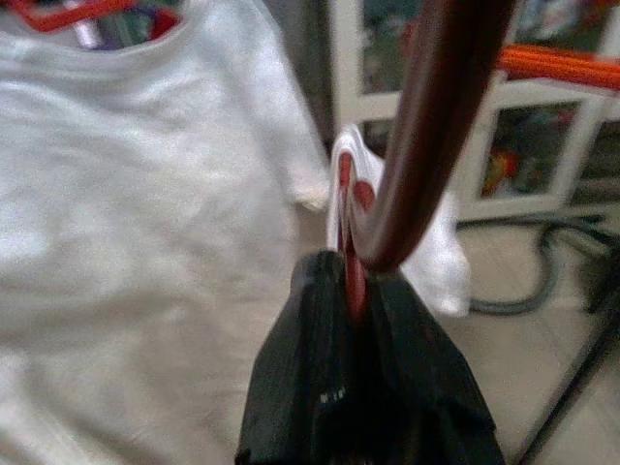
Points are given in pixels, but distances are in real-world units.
Straight-line distance, the spot at <511, 310> to the spot at <377, 324>?
Close to 99.0 cm.
Quick check: how far is the spot at <422, 158> from the spot at <541, 341>?
That's roughly 98.3 cm.
what is distance of the spot at <511, 310> to the camera
Maybe 92.4 cm.
